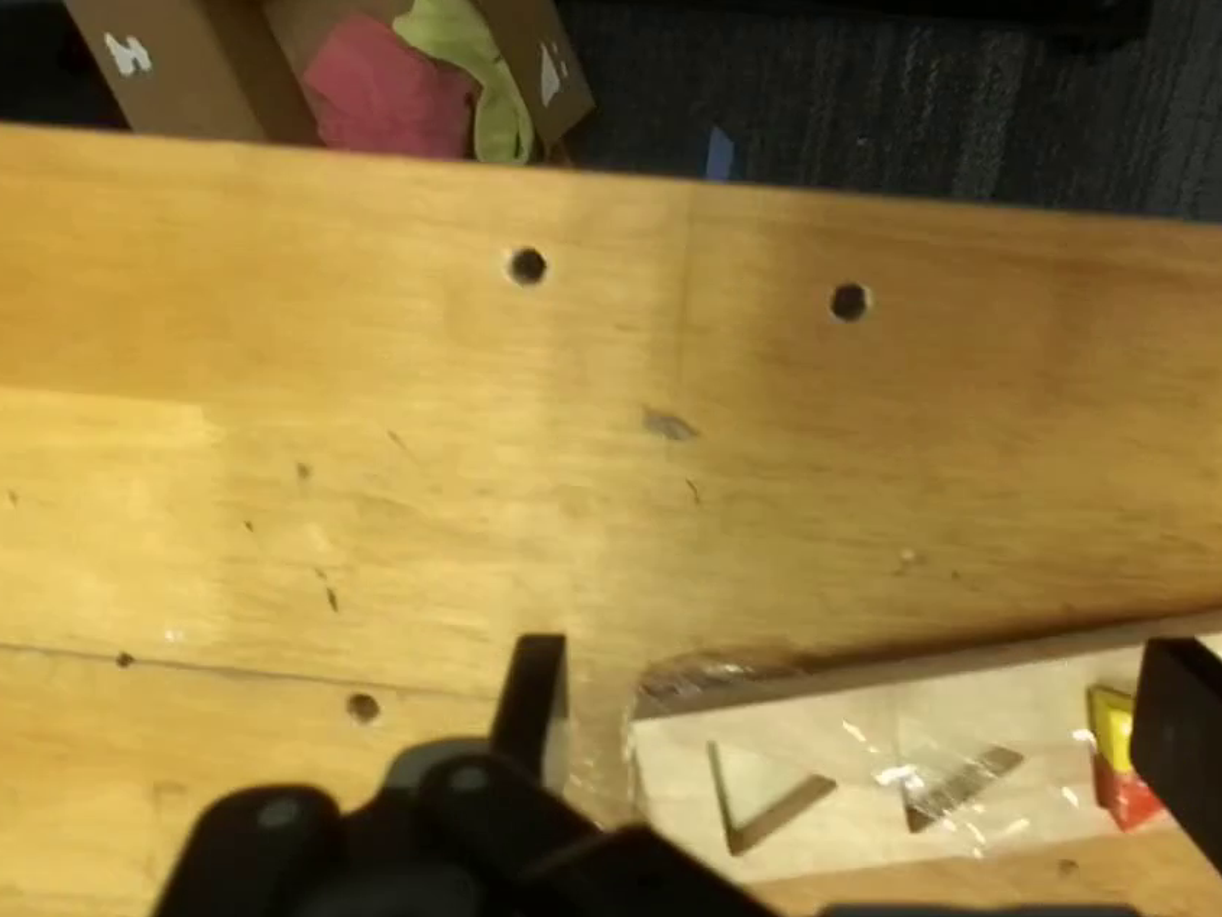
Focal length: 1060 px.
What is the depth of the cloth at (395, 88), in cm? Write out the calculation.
True size ≈ 17.1 cm
Edges: (304, 74), (472, 100)
Size in pixels = √((472 − 304)² + (100 − 74)²) = 170 px
Depth = focal length × true size ÷ size in pixels = 1060 × 17.1 ÷ 170 = 106.6 cm
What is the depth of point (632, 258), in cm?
25.3
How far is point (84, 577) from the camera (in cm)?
28.9
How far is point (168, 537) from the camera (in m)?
0.283
